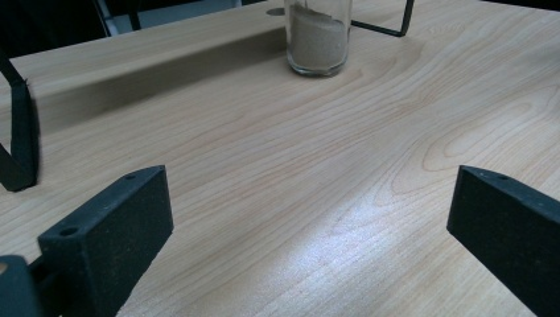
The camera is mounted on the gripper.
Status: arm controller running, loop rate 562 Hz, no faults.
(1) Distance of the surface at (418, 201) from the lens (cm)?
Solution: The z-distance from the camera to the surface at (418, 201) is 13.9 cm.
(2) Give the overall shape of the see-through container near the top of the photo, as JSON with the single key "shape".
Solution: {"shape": "cylinder"}
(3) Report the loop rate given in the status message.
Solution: The loop rate is 562 Hz.
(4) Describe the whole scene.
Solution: A pale surface with a wood-grain pattern fills most of the view, with a clear container of grey-brown, sand-like material near the top. Dark gripper jaws reach in from the lower left and right, holding nothing between them. Black bar-like pieces stand on the surface at the left and near the top.
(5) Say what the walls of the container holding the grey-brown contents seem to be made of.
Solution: Clear glass or plastic
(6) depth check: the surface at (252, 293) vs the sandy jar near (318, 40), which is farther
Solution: Of the surface at (252, 293) and the sandy jar near (318, 40), the one with the larger depth is the sandy jar near (318, 40).
